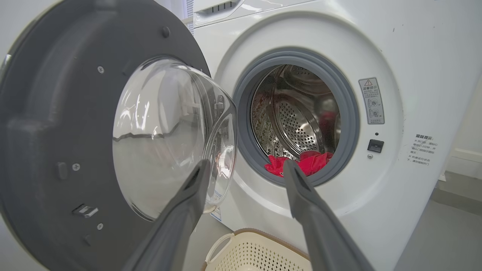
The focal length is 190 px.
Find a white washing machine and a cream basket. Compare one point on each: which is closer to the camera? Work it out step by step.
White washing machine: at (395, 57), depth ~ 26.6 cm
Cream basket: at (260, 254), depth ~ 57.9 cm
Compare the depths: 26.6 < 57.9
Closer: white washing machine
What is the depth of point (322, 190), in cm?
43.0
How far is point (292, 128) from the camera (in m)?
0.835
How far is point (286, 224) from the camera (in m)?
0.514
